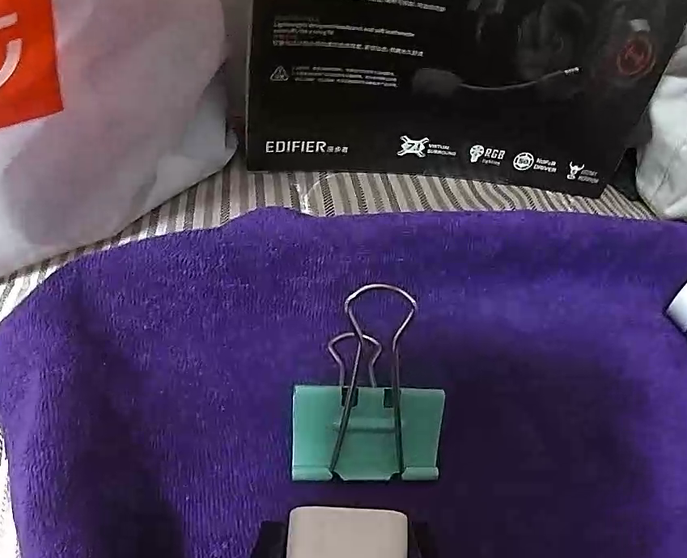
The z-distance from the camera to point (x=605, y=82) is 21.8 cm.
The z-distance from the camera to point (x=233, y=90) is 21.7 cm.
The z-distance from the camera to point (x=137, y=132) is 16.9 cm.
